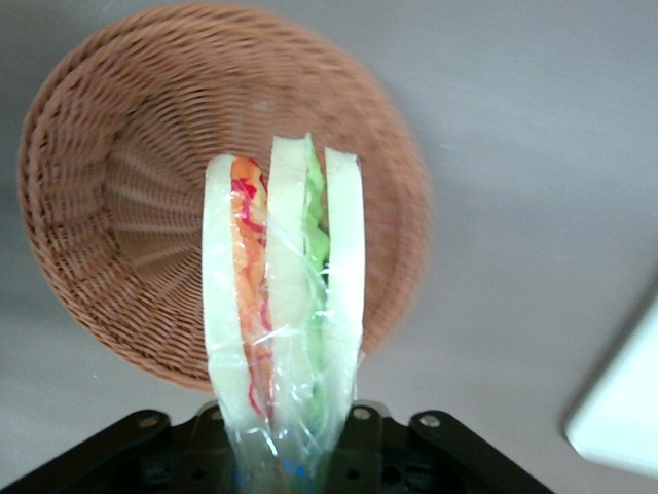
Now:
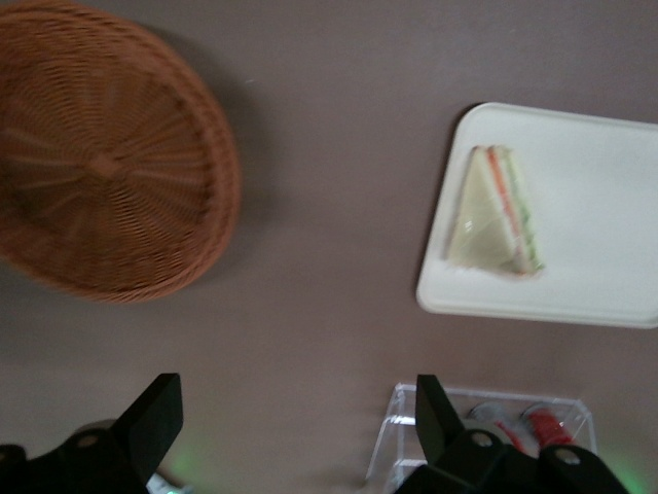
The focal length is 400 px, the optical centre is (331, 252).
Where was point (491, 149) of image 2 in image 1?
out of view
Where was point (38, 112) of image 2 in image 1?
[169, 140]
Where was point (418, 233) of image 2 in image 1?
[594, 358]
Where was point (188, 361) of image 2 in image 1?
hidden
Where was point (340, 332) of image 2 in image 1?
hidden
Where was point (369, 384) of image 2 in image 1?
out of view
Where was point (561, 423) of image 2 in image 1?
out of view
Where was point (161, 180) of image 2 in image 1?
hidden
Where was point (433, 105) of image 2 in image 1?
out of view
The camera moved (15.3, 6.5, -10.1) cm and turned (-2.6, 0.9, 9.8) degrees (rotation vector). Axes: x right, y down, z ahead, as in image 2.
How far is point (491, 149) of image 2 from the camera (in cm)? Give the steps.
In image 1: out of view, so can't triangulate
Estimated depth ≈ 44.3 cm
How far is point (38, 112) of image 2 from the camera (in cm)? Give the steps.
In image 1: (169, 140)
Lens distortion: small
Without the rotation = (169, 140) rotated by (2.6, -0.9, -9.8) degrees = (141, 150)
Parallax in x = 141 - 38 = 103 px
Pixels from centre = 141 - 331 = -190 px
Depth = (focal length · move right - pixels from centre · move ahead) / parallax = (400 · 15.3 - (-190) · (-10.1)) / 103 = (6120 - 1919) / 103 = 4201 / 103 = 40.8 cm
